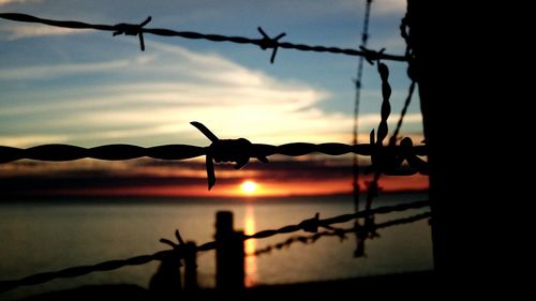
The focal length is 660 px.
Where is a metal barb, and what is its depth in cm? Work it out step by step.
Location: (270, 43)
Edges: (259, 27), (274, 59)
Size in pixels = √((274 - 259)² + (59 - 27)²) = 35 px
Real size ≈ 3.0 cm
Depth = focal length · real size / size in pixels = 660 · 3.0 / 35 = 56.6 cm
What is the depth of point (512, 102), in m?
0.419
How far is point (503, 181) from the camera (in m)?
0.416
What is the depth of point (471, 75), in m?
0.424
